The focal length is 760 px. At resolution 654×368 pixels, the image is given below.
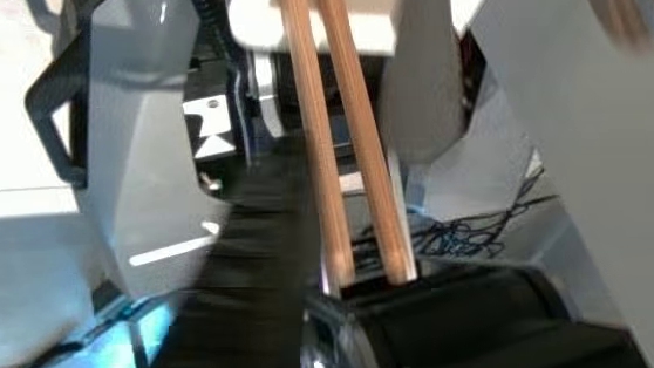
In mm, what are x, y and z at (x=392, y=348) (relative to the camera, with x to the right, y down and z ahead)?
(46, 116, 529)

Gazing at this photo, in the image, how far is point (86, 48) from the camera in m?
0.67

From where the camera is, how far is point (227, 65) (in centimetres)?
72.7

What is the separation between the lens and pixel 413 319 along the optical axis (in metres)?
0.55

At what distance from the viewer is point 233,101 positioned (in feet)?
2.55

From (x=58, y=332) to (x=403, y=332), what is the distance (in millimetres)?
1030

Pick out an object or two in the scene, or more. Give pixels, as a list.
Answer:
- chopsticks (368, 143)

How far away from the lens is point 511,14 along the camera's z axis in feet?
0.98

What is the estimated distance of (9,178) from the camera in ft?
3.59

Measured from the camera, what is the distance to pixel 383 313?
22.41 inches

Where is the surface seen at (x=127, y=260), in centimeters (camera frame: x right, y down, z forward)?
(-22.4, 8.8, 90.2)

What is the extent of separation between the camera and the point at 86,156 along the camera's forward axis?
2.591 ft
